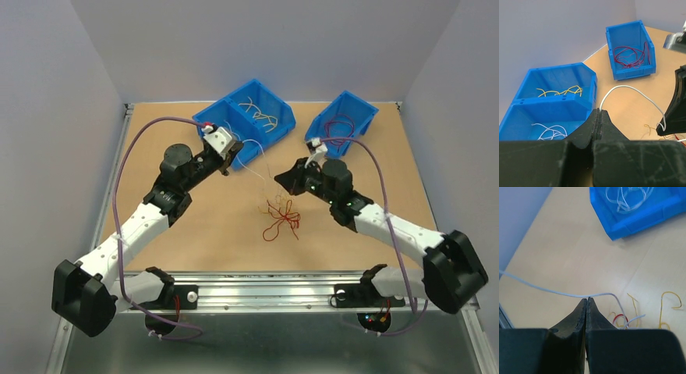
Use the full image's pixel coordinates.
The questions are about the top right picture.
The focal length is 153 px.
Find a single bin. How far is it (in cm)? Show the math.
Location: (630, 71)
Endpoints: (608, 55), (653, 46)
Size in the image = √((653 − 608)² + (55 − 46)²) = 46 px
True size ≈ 15.2 cm
Depth = focal length × true size / size in the image = 153 × 15.2 / 46 = 50.6 cm
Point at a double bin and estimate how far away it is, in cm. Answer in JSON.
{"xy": [555, 104], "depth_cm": 43.7}
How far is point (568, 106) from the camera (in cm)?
44.1
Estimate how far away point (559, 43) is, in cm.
58.7
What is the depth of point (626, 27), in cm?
63.8
